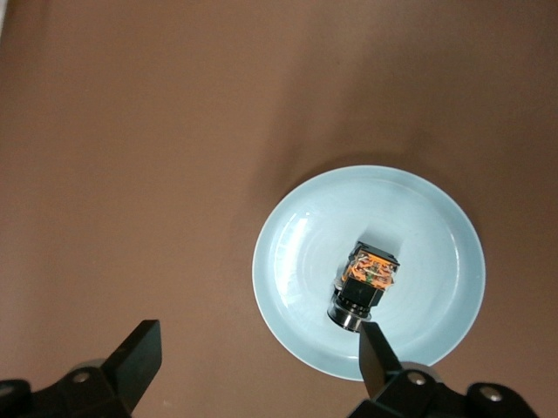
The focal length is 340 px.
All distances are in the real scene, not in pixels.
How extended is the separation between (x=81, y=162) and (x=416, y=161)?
30.1cm

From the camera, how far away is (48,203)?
33.1cm

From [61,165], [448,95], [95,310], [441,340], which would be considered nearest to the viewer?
[448,95]

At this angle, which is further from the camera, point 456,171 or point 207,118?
point 207,118

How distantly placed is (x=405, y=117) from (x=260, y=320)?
0.219 metres

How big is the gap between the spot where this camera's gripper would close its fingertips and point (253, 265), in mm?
125

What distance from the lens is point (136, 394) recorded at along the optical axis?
0.126m

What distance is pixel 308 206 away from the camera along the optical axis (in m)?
0.283

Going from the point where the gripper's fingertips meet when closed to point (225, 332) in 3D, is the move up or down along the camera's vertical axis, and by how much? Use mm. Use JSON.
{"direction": "down", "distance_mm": 53}

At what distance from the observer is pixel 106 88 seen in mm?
301

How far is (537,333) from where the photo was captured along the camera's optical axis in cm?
27.9

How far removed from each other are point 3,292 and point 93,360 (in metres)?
0.122

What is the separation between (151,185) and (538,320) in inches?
13.89

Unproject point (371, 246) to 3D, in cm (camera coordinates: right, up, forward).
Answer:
(7.5, -2.8, 28.3)

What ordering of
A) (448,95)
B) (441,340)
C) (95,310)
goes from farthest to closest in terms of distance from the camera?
(95,310), (441,340), (448,95)

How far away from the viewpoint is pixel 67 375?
10.5cm

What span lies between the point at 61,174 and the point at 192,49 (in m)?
0.175

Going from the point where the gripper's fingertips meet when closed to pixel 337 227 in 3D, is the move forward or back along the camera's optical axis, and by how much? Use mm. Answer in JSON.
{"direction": "forward", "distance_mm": 120}

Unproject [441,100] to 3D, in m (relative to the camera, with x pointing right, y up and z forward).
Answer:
(0.124, 0.087, 0.259)

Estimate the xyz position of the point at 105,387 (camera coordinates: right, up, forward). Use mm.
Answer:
(-52, -52, 99)

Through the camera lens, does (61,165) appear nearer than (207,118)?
No

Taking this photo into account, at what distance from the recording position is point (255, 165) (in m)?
0.291

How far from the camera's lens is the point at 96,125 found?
12.16 inches

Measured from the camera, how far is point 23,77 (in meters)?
0.312

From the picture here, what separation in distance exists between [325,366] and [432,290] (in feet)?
0.373

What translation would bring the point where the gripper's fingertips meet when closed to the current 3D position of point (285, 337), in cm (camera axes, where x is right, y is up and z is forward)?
(1.4, -4.8, 13.3)

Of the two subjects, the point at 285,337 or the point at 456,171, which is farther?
the point at 285,337
